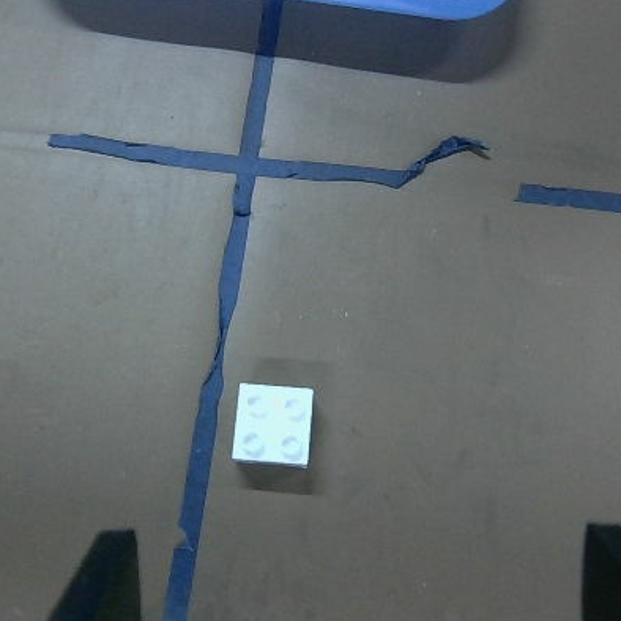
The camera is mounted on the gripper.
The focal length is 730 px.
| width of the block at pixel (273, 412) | 3.0 cm. |
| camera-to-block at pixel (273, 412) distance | 30.5 cm. |
